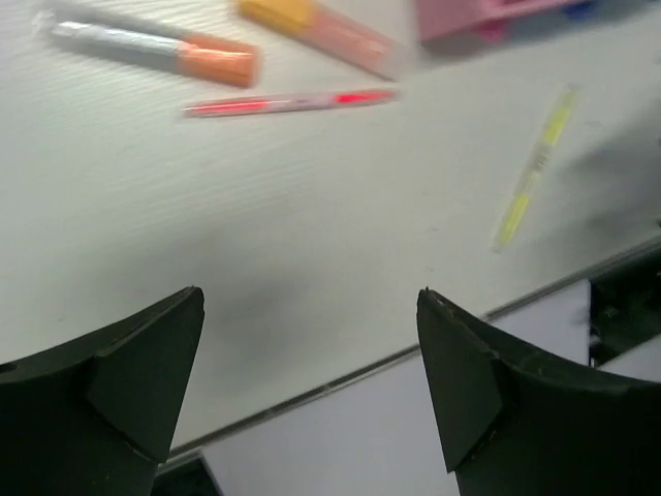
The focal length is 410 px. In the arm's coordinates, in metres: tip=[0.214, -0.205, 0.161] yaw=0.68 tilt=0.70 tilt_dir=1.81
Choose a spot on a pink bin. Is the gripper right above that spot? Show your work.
Pink bin: at (441, 18)
Going straight down, the gripper lands at: (245, 222)
Gap right in the picture: about 0.126 m
Gap up in the picture: about 0.133 m
Picture right, in the arm's axes = (cos(yaw), sin(yaw)) = (cos(0.68), sin(0.68)) = (0.778, 0.629)
Picture up, in the arm's axes = (-sin(yaw), cos(yaw)) = (-0.629, 0.778)
Move = gap right * picture right + gap up * picture up = 0.126 * (0.778, 0.629) + 0.133 * (-0.629, 0.778) = (0.014, 0.183) m
New position = tip + move = (0.214, -0.205) + (0.014, 0.183) = (0.228, -0.022) m
Length of the move = sqrt(0.014^2 + 0.183^2) = 0.184 m
Lined up (within 0.02 m)? 0.184 >= 0.02, so no
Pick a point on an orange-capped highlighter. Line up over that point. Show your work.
Orange-capped highlighter: at (306, 21)
Going straight down, the gripper lands at: (245, 222)
Gap right in the picture: about 0.039 m
Gap up in the picture: about 0.128 m
Picture right, in the arm's axes = (cos(yaw), sin(yaw)) = (cos(0.68), sin(0.68)) = (0.778, 0.629)
Picture up, in the arm's axes = (-sin(yaw), cos(yaw)) = (-0.629, 0.778)
Move = gap right * picture right + gap up * picture up = 0.039 * (0.778, 0.629) + 0.128 * (-0.629, 0.778) = (-0.050, 0.124) m
New position = tip + move = (0.214, -0.205) + (-0.050, 0.124) = (0.164, -0.081) m
Length of the move = sqrt((-0.050)^2 + 0.124^2) = 0.134 m
Lined up already (within 0.02 m)? 0.134 >= 0.02, so no
